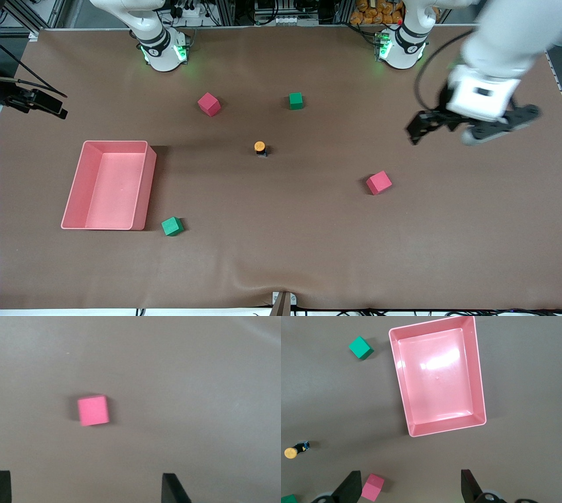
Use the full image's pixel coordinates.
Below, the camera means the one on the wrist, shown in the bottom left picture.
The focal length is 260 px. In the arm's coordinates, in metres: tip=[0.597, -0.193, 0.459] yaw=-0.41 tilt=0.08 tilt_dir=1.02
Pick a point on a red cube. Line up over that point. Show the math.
Red cube: pixel (92, 410)
Where the gripper would land: (96, 417)
Offset right in the image ≈ -0.009 m
Offset up in the image ≈ 0.015 m
Image right, in the arm's axes = (cos(yaw), sin(yaw)) = (cos(-0.41), sin(-0.41)) = (0.917, -0.399)
Image up, in the arm's axes = (-sin(yaw), cos(yaw)) = (0.399, 0.917)
Move = offset right · image right + offset up · image up = -0.009 · (0.917, -0.399) + 0.015 · (0.399, 0.917) = (-0.002, 0.017) m
Target = tip + move = (0.597, -0.193) + (-0.002, 0.017) = (0.595, -0.176) m
Distance to move = √((-0.002)² + 0.017²) = 0.017 m
Lined up to begin with (within 0.02 m)? 0.017 < 0.02, so yes
